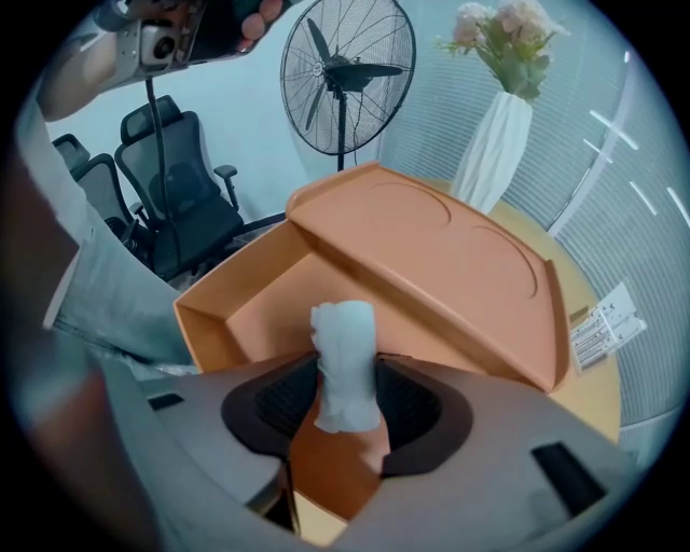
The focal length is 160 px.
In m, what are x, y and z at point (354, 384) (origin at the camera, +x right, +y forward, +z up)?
(0.006, 0.091, -0.070)

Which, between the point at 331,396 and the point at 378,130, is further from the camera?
the point at 378,130

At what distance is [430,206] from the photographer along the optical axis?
0.455 feet

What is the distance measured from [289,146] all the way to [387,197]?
4.288 ft

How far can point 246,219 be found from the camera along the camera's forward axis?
132.0 cm

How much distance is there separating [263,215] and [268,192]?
0.233 metres

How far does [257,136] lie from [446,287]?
1391 millimetres

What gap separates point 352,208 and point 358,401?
0.147 metres

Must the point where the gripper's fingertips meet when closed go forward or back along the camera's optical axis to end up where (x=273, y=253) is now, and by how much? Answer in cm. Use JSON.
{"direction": "forward", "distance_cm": 3.6}

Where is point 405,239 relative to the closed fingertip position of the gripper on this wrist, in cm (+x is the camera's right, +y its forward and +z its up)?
(5.3, 1.1, 7.9)

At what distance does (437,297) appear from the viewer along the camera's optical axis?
9.3cm

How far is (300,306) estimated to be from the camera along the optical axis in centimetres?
14.7

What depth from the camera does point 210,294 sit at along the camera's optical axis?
11.7cm

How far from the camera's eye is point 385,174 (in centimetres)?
17.1

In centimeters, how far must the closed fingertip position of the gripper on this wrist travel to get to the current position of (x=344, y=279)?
7.1

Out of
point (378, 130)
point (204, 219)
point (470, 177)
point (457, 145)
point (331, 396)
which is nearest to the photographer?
point (331, 396)

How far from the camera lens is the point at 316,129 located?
71.2 centimetres

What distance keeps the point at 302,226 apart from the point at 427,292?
0.360 feet

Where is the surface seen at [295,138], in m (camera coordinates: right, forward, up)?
(-0.357, 0.968, 0.999)

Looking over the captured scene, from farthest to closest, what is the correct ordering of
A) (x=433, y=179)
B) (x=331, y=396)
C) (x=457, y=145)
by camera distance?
(x=457, y=145), (x=433, y=179), (x=331, y=396)

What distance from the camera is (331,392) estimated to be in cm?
9.2

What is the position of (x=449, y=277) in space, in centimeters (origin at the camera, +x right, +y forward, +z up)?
(7.1, 10.0, -0.2)

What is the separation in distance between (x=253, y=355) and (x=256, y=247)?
0.095 meters

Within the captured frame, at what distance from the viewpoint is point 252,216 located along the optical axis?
1329 millimetres

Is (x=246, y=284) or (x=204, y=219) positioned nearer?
(x=246, y=284)

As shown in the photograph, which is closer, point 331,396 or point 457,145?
point 331,396

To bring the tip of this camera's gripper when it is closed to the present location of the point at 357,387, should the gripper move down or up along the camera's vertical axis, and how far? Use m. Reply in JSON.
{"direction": "down", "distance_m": 0.019}
